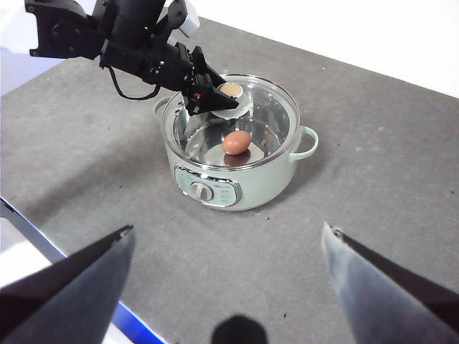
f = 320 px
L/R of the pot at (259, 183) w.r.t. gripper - Right.
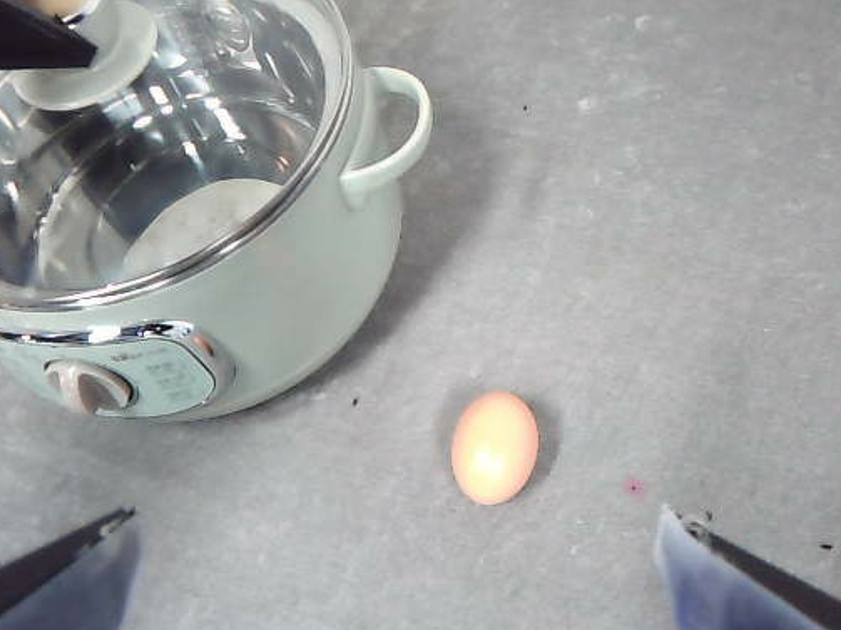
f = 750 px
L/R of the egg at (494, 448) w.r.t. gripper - Right.
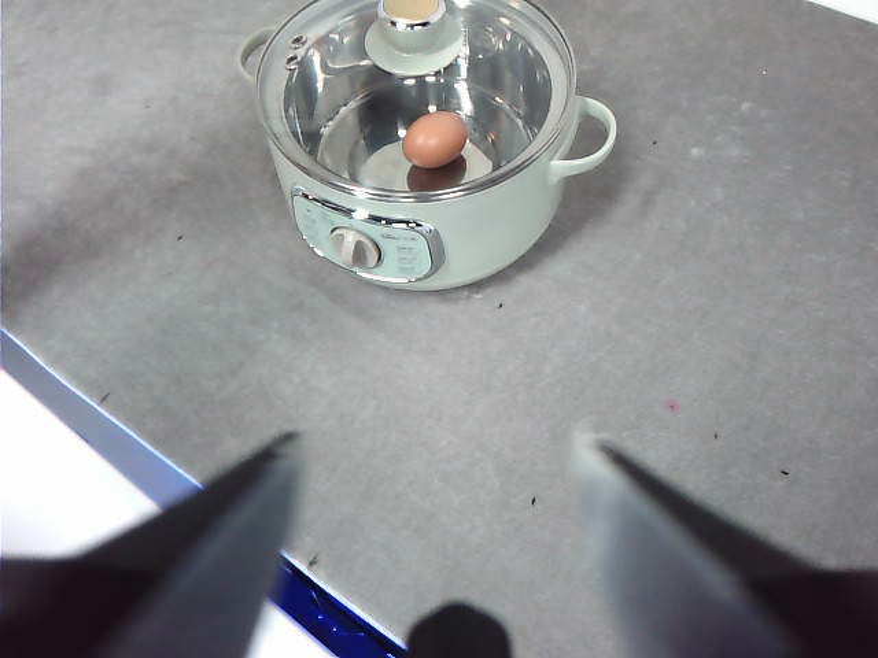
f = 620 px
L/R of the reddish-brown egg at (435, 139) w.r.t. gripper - Left.
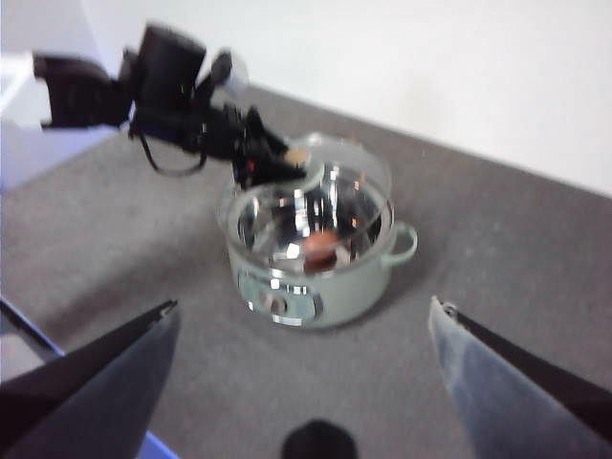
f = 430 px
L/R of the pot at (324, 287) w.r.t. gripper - Right.
